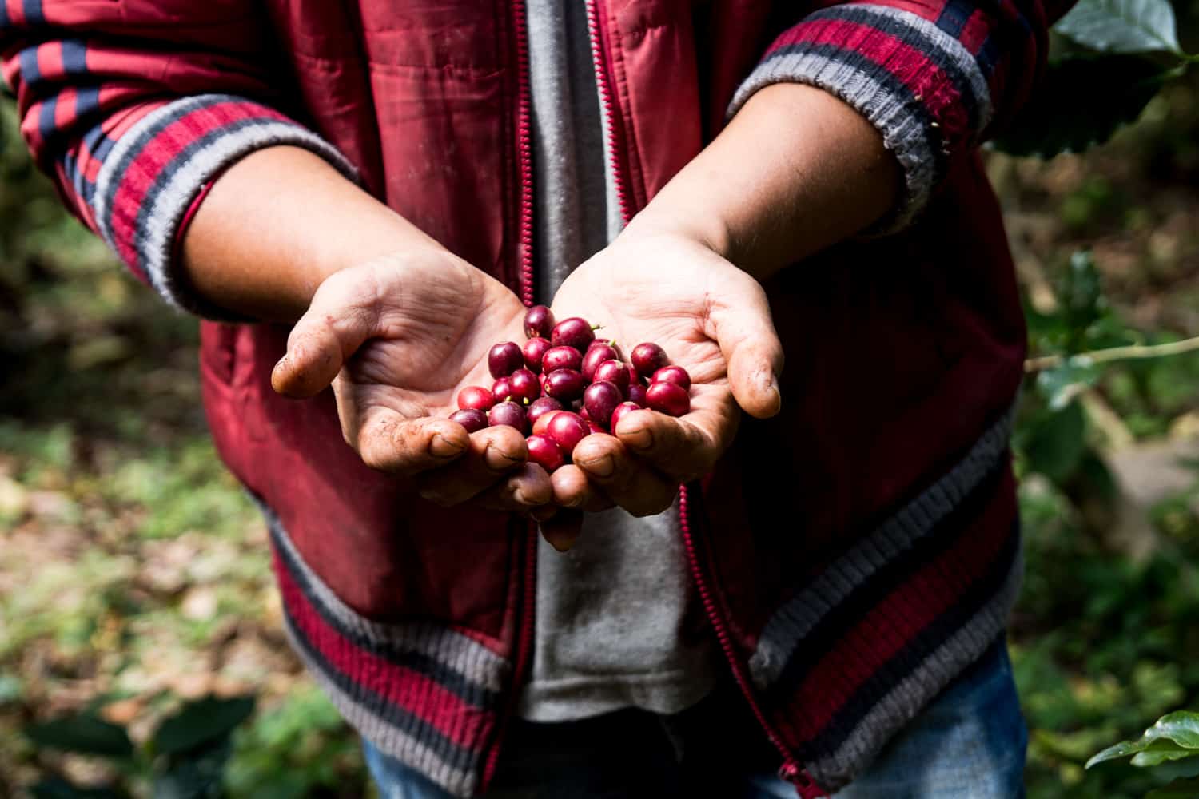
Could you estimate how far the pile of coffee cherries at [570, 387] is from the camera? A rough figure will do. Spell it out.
seven hundred twenty-four millimetres
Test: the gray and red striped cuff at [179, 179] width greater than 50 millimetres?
yes
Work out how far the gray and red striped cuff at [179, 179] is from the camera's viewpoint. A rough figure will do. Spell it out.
six hundred eighty-two millimetres
